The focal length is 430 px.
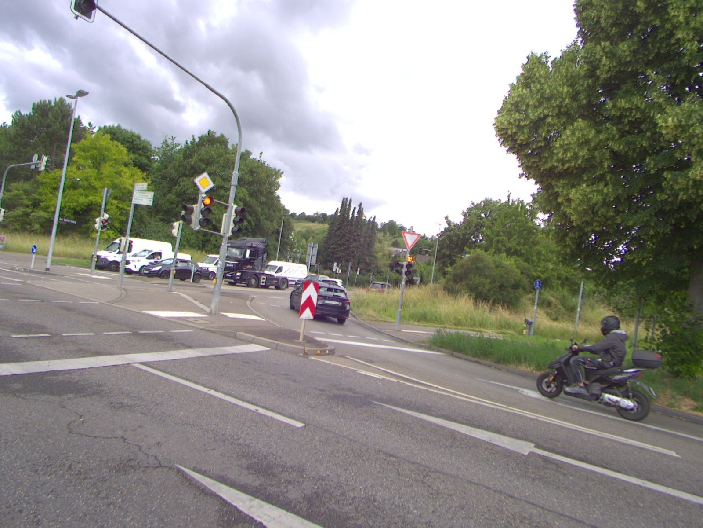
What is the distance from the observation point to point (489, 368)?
1140cm

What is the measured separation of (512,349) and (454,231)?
108 feet

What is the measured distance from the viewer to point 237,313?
1335 centimetres

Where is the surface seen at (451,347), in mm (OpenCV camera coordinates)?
(3098, 2499, 13457)

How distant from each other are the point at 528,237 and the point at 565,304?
852 centimetres

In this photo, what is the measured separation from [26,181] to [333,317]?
171ft

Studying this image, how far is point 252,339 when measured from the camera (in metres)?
8.77

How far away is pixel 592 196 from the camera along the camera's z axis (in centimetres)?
948

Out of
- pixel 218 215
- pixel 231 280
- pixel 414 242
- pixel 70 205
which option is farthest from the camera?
pixel 218 215

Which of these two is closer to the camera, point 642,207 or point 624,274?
point 642,207

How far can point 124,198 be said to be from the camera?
51.1m

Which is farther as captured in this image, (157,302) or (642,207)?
(157,302)

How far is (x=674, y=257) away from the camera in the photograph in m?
10.5

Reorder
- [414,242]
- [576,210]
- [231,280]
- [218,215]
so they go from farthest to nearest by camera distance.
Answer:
[218,215] → [231,280] → [414,242] → [576,210]

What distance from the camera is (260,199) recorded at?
61498 mm

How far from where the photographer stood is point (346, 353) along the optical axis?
9380 millimetres

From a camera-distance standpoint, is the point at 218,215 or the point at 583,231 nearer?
the point at 583,231

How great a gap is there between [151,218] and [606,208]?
55.1 metres

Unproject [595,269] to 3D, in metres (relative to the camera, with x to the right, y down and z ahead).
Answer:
(6.95, 0.15, 12.65)

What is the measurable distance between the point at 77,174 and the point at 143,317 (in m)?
43.3

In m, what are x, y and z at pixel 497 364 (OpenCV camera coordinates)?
(3.95, 2.63, 11.87)

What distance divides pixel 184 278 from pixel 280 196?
117ft

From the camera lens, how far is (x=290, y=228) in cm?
7158
